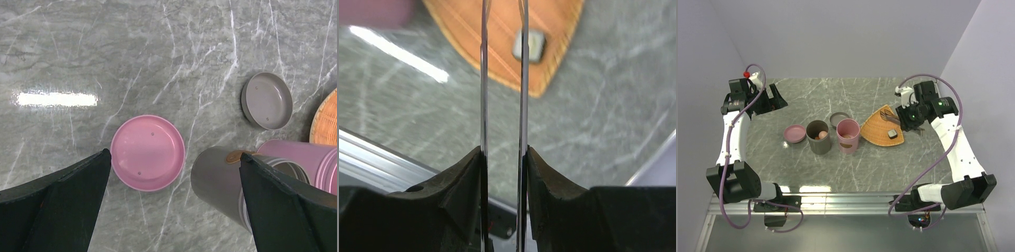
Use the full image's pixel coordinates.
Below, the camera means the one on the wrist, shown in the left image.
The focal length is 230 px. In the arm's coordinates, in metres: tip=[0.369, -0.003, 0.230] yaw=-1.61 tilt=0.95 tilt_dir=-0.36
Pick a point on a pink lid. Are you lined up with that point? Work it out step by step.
Pink lid: at (147, 152)
Going straight down, the gripper lands at: (123, 140)
Offset right in the image ≈ 0.038 m
Offset up in the image ≈ -0.019 m
Image right, in the arm's axes = (cos(yaw), sin(yaw)) = (cos(-1.61), sin(-1.61)) = (-0.039, -0.999)
Image up, in the arm's axes = (-sin(yaw), cos(yaw)) = (0.999, -0.039)
Move = offset right × image right + offset up × image up = 0.038 × (-0.039, -0.999) + (-0.019) × (0.999, -0.039) = (-0.020, -0.037) m
Target = tip + move = (0.369, -0.003) + (-0.020, -0.037) = (0.349, -0.040) m
Length of the move = √((-0.020)² + (-0.037)²) = 0.042 m
Lined up (within 0.02 m)? 0.042 ≥ 0.02, so no
